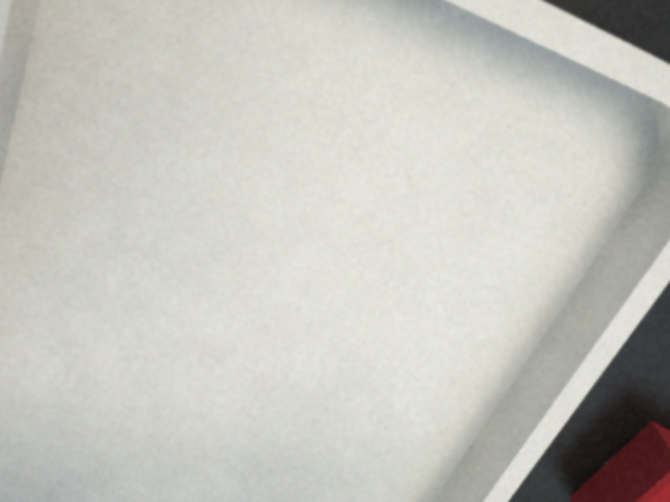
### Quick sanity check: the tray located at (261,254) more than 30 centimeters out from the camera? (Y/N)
N

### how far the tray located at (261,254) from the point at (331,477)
6.9 centimeters

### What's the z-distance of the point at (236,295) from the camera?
14.9 centimeters

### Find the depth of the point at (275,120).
13.0 centimeters

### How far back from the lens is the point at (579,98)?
13.2 centimeters

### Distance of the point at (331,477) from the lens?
17.9 centimeters

